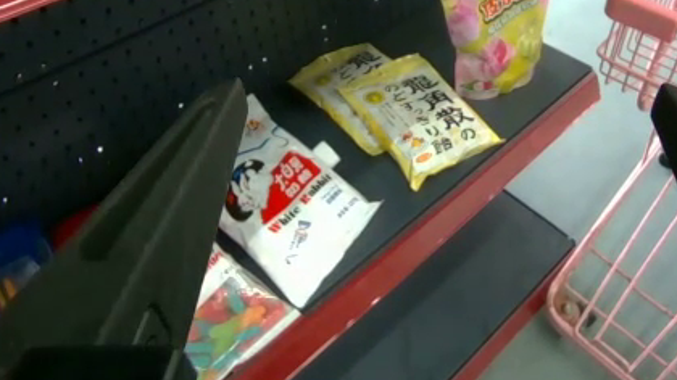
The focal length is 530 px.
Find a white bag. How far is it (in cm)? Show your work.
Pixel: (297, 213)
Opposite edges: (240, 242), (315, 156)
Apparent size = √((315 − 240)² + (242 − 156)²) = 114 px
True size ≈ 11.6 cm
Depth = focal length × true size / apparent size = 530 × 11.6 / 114 = 53.9 cm
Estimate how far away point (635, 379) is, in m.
0.83
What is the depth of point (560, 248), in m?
0.95
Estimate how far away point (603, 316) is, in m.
0.85
